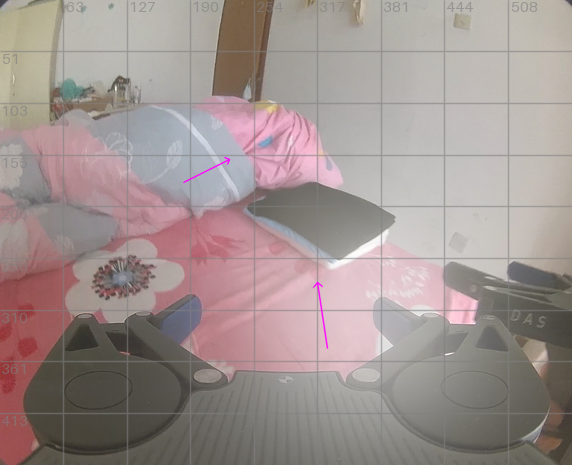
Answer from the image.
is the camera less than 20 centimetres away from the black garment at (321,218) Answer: No.
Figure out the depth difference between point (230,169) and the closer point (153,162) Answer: 13.9 centimetres.
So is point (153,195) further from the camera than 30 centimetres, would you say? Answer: Yes.
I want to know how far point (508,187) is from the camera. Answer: 86.5 centimetres.
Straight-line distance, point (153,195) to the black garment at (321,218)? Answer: 36.5 centimetres.
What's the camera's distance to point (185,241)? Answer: 57.2 centimetres.
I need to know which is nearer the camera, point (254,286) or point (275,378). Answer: Point (275,378).
